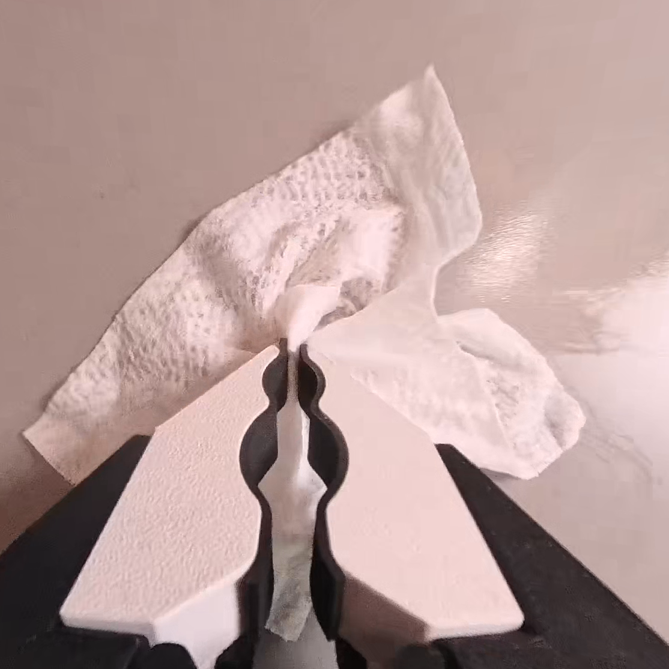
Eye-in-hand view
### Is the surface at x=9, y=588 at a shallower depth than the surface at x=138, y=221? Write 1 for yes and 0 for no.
1

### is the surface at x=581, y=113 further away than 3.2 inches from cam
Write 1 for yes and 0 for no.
1

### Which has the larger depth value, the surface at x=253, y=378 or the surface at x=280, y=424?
The surface at x=280, y=424.

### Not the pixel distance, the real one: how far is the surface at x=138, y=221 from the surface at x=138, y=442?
3.8 inches.

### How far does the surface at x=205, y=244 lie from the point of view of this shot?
6.2 inches.

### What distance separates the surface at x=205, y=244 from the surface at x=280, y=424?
2.5 inches.

